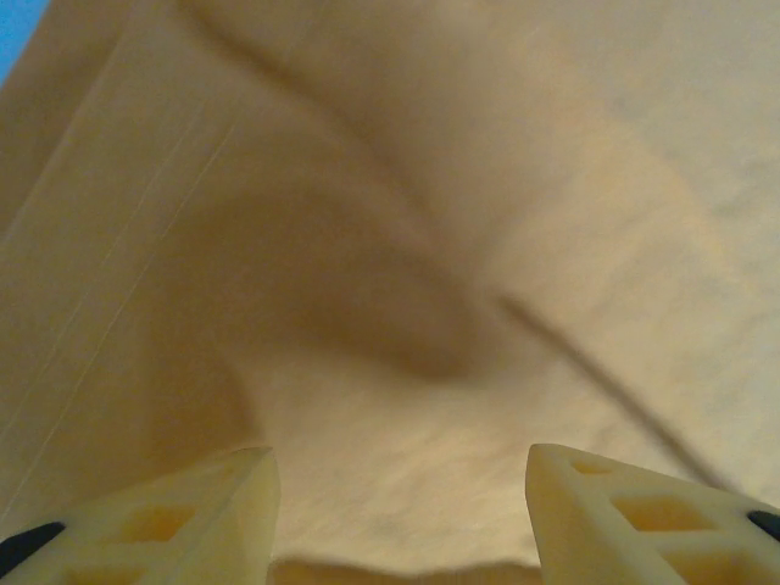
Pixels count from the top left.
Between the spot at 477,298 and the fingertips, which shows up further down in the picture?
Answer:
the fingertips
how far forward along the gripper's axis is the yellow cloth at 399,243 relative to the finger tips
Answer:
4.3 centimeters
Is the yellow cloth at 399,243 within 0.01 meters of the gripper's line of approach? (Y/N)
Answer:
N
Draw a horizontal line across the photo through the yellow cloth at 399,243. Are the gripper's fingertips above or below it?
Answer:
below
